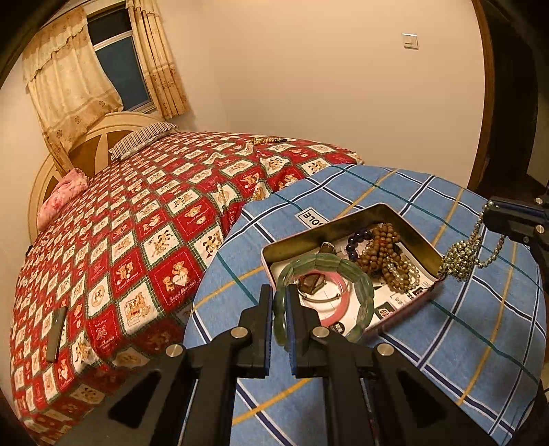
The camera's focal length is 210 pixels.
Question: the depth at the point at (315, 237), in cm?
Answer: 27.3 centimetres

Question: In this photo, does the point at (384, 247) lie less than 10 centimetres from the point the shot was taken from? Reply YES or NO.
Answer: NO

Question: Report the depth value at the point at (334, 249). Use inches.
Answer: 10.7 inches

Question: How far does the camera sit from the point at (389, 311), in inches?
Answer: 8.0 inches

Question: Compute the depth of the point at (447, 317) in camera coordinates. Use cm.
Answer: 17.2 centimetres

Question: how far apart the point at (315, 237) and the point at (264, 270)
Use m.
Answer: 0.080 metres

